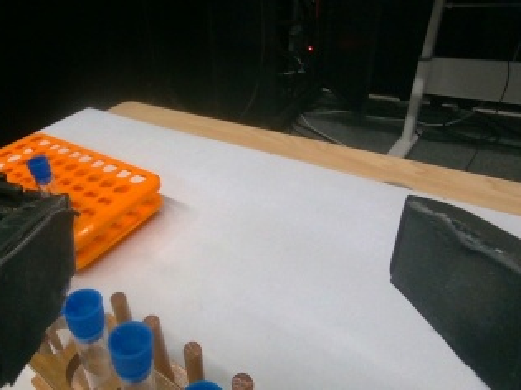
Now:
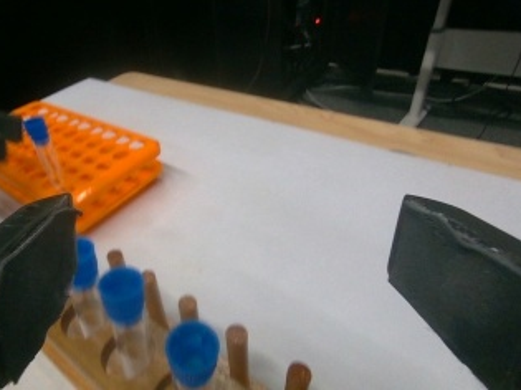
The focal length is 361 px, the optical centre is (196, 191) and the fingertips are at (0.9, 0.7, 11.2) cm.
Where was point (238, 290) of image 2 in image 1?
[241, 328]
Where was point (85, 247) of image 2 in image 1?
[92, 298]
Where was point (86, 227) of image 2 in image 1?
[88, 262]
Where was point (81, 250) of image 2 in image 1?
[89, 302]
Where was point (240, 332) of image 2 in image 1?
[247, 381]
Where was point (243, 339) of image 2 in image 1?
[250, 387]
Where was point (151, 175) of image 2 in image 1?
[152, 209]
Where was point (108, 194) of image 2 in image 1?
[110, 228]
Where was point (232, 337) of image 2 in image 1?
[239, 386]
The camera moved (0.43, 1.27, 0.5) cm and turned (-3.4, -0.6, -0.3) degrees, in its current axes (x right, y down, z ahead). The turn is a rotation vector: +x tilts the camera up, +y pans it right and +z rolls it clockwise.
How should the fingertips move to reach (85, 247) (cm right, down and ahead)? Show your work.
In image 1: (92, 298)
Lens distortion: small
Without the rotation = (92, 298) rotated by (3.4, 0.6, 0.3) degrees = (97, 274)
Shift in y = 274 - 247 = 27 px
Pixels from centre = 274 - 191 = 83 px
Depth = (focal length * move down - pixels from centre * move ahead) / shift = (361 * 1.27 - 83 * 0.5) / 27 = (458.47 - 41.5) / 27 = 416.97 / 27 = 15.4 cm
Right of the camera = (x - centre x) * depth / focal length = (85 - 196) * 15.4 / 361 = -4.7 cm
Down from the camera = (y - centre y) * depth / focal length = (247 - 191) * 15.4 / 361 = 2.4 cm
From the fingertips = (right, down, depth) - fingertips = (-4.7, 2.4, 15.4) - (0.9, 0.7, 11.2) = (-5.6, 1.7, 4.2) cm
Between the fingers? no
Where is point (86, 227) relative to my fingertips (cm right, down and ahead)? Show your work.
In image 1: (88, 262)
Lens distortion: small, but the parallax is too slight for a reliable depth
Depth by eye ≈ 32.8 cm
Right of the camera = (x - centre x) * depth / focal length = (86 - 196) * 32.8 / 361 = -10.0 cm
Down from the camera = (y - centre y) * depth / focal length = (227 - 191) * 32.8 / 361 = 3.3 cm
From the fingertips = (right, down, depth) - fingertips = (-10.0, 3.3, 32.8) - (0.9, 0.7, 11.2) = (-10.9, 2.6, 21.6) cm
Between the fingers? no
